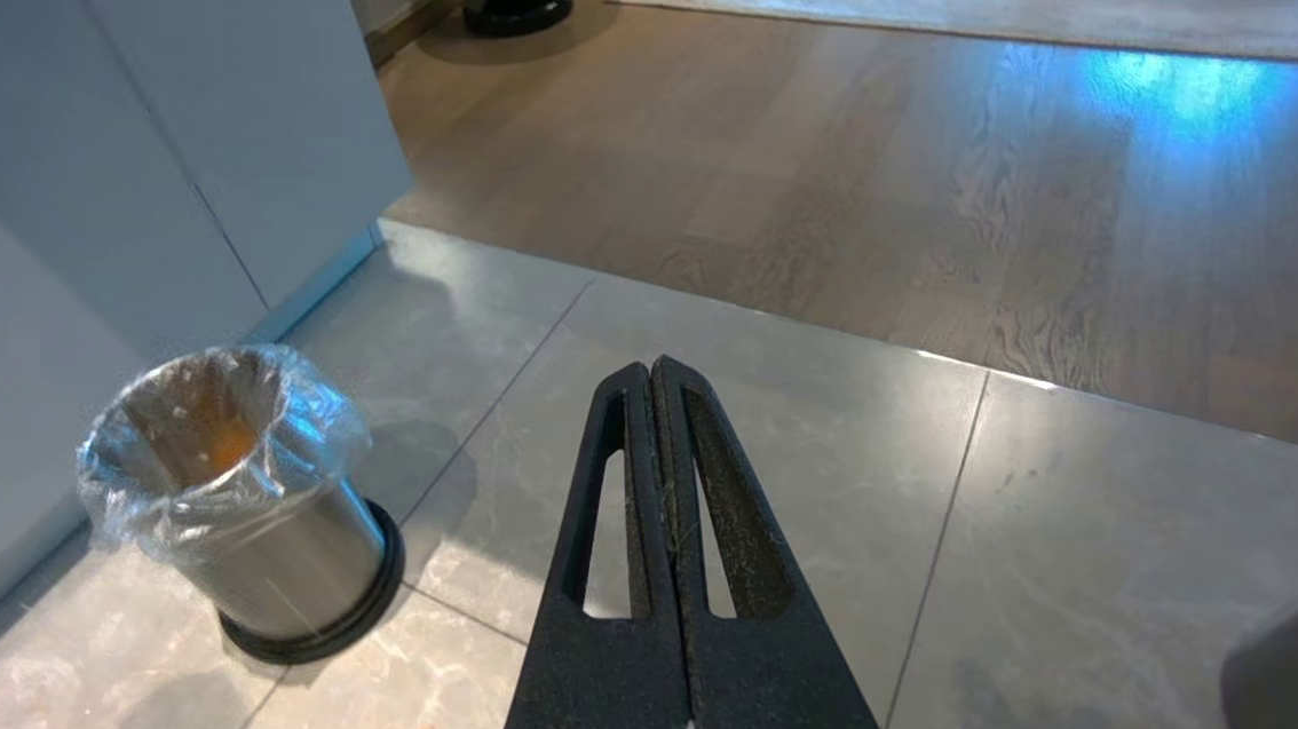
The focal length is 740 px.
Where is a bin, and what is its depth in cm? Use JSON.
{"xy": [240, 505], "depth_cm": 62.1}
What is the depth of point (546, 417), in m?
0.999
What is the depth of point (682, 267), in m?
1.165
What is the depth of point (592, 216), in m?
1.276
